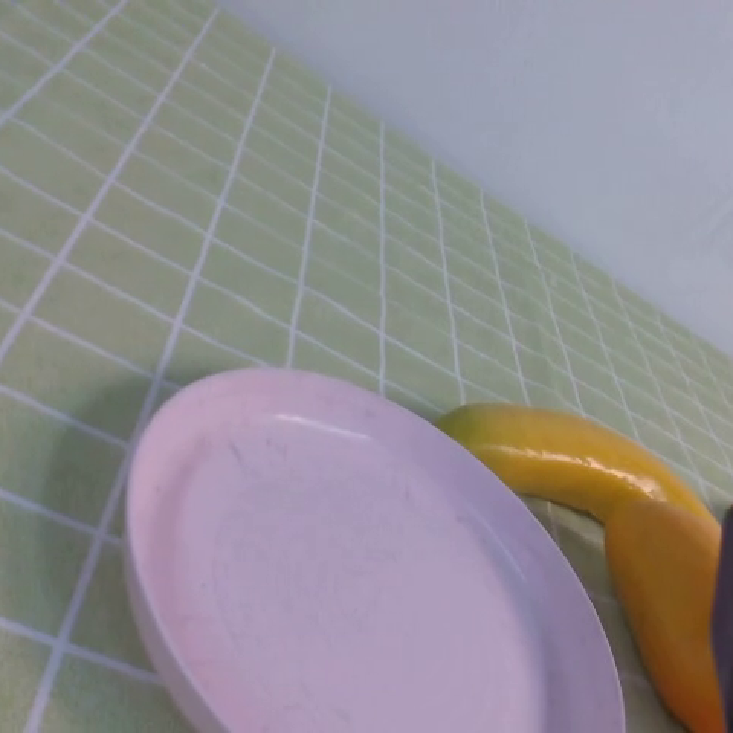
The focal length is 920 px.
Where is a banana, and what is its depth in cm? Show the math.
Position in the image: (564, 458)
Endpoints: (566, 504), (593, 423)
Size in the image = sqrt((593 - 566)^2 + (504 - 423)^2) = 85 px
Real size ≈ 4.2 cm
Distance from the camera = focal length * real size / size in the image = 920 * 4.2 / 85 = 45.5 cm
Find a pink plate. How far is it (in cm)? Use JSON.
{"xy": [336, 576], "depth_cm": 31.4}
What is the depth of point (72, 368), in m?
0.32
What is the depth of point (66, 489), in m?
0.28
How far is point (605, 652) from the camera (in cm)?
34.7
